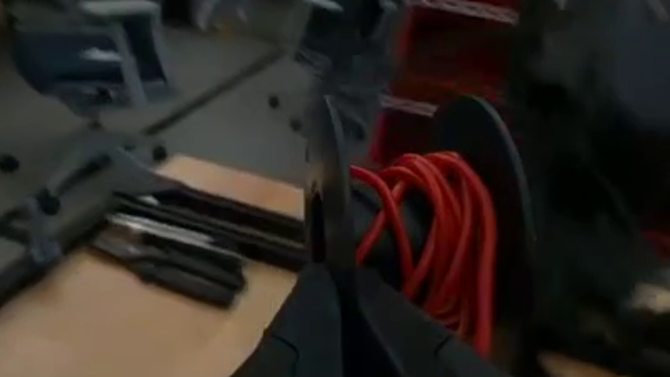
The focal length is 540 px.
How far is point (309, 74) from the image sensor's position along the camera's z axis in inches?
152.21

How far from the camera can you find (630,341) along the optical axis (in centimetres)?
50.0

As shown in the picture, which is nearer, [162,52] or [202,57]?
[162,52]

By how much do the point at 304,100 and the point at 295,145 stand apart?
70.9 centimetres

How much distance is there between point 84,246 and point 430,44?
1.47 metres

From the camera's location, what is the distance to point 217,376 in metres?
0.41

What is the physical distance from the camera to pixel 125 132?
2290mm

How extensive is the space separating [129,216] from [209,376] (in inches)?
8.82

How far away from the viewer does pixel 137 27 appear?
5.843 feet

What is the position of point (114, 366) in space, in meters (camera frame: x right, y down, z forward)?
(-0.169, 0.135, 0.397)

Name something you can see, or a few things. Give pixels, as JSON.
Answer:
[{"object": "small black spool", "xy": [439, 237]}]

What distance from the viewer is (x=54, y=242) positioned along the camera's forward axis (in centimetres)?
47.5

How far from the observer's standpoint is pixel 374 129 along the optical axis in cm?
192.3

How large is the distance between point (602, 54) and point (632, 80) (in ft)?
0.05

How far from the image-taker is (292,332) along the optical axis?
0.245ft

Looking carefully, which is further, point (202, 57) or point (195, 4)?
point (195, 4)

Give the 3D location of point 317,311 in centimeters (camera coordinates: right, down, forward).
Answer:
(-0.3, 1.9, 8.2)

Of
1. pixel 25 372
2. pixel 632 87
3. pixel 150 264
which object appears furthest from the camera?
pixel 150 264
